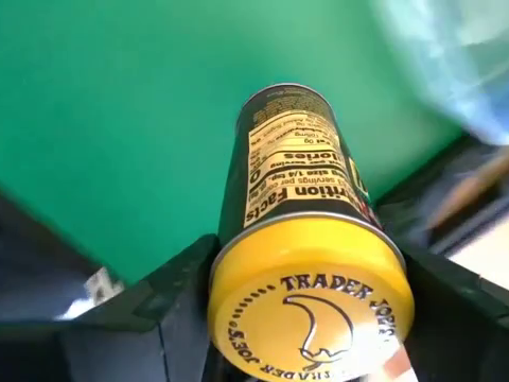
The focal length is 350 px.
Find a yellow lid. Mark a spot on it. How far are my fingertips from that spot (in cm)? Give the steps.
Where the fingertips would meet: at (306, 250), depth ≈ 10.9 cm
Yellow lid: at (311, 304), depth ≈ 7.2 cm
Forward = object depth - fingertip depth = 7.2 - 10.9 = -3.7 cm
Right of the fingertips ≈ -0.3 cm
Down from the fingertips ≈ 0.5 cm
Straight-line distance = √(forward² + right² + down²) = √((-3.7)² + (-0.3)² + 0.5²) = 3.7 cm
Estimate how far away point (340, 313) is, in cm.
7.3
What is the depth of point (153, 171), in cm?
25.4
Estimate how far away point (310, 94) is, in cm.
14.3
